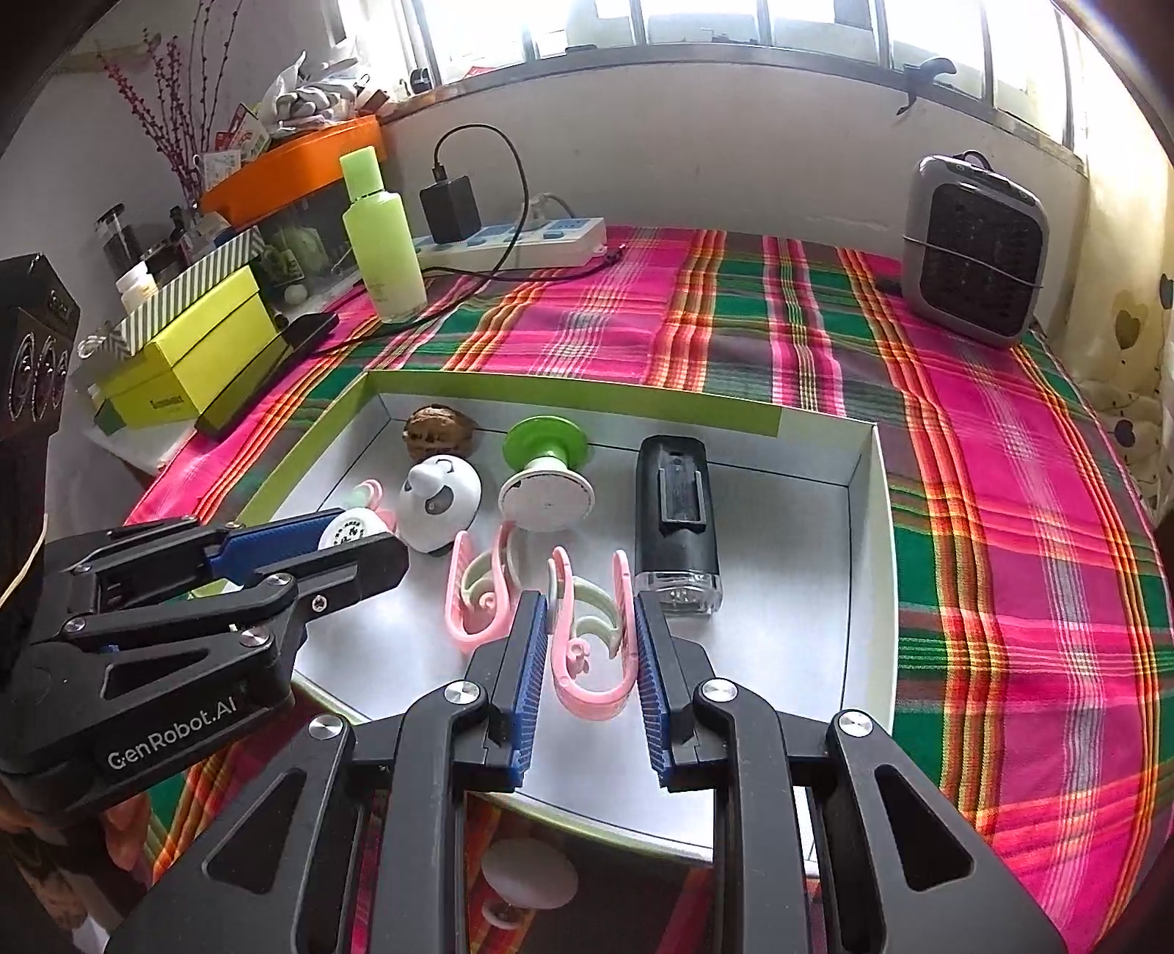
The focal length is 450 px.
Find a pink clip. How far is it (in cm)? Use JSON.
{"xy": [478, 614], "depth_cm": 13.8}
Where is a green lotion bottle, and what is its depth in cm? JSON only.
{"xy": [376, 223], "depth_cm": 27.4}
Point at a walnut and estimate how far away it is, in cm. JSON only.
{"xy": [438, 428], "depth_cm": 18.8}
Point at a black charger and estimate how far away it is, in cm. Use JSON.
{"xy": [450, 203], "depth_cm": 35.9}
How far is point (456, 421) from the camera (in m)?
0.191
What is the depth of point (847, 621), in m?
0.128
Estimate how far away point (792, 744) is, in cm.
6.5
